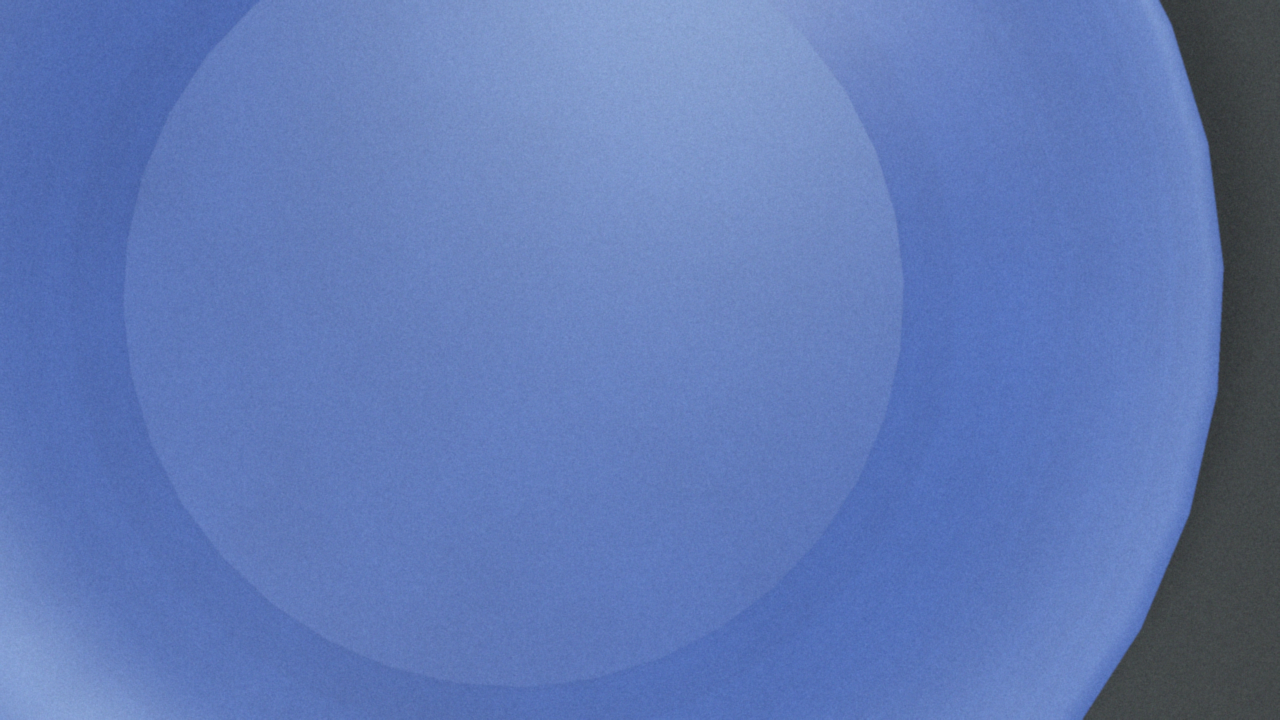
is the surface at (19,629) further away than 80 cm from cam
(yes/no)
no
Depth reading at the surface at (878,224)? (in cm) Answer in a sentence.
The camera's distance to the surface at (878,224) comes out to 35.4 cm.
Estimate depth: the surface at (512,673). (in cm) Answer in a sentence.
The surface at (512,673) appears at a camera distance of 35.3 cm.
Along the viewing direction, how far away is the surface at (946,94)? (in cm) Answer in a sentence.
Along the camera's viewing axis, the surface at (946,94) is 35.0 cm out.
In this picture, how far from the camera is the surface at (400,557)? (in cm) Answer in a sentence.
In this image, the depth of the surface at (400,557) is roughly 35.3 cm.
